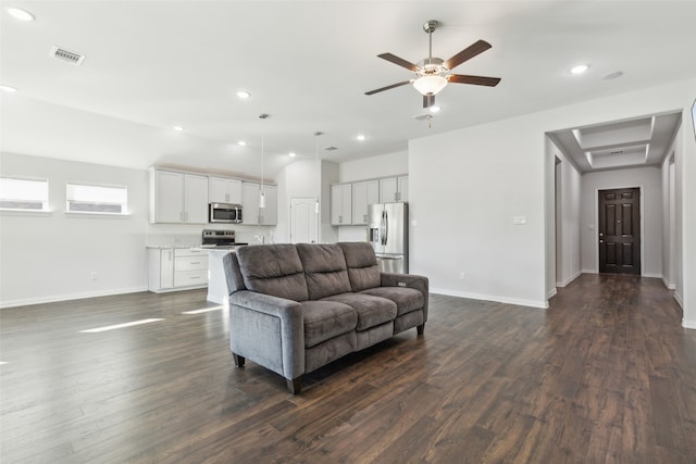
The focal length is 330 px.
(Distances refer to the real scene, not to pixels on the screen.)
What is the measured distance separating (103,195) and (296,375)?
5.60 meters

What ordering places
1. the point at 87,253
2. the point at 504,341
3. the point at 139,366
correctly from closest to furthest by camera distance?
the point at 139,366 → the point at 504,341 → the point at 87,253

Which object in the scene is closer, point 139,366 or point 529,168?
point 139,366

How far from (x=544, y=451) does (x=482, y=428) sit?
1.00ft

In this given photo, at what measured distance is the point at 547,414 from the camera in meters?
1.99

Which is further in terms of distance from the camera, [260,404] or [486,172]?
[486,172]

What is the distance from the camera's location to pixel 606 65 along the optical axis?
340cm

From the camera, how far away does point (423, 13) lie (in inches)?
101

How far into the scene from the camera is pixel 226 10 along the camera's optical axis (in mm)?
2539

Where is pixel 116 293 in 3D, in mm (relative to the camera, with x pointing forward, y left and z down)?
(5809, 4104, 1101)

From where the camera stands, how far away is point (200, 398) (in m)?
2.19

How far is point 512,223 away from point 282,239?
5.23 m

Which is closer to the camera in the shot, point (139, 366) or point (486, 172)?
point (139, 366)

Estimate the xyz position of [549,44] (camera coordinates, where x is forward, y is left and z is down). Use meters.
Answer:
(2.99, -1.85, -1.72)

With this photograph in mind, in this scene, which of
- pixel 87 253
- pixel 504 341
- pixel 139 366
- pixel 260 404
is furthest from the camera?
pixel 87 253

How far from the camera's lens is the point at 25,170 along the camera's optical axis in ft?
16.4

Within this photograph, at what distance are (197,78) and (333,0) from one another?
2.00 meters

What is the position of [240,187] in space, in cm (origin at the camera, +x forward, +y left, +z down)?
(738, 242, -101)

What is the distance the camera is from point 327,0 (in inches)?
95.7

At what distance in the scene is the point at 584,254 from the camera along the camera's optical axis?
8.62 m

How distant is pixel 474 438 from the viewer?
1.77m

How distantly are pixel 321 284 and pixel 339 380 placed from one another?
965mm

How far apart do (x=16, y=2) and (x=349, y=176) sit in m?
6.09
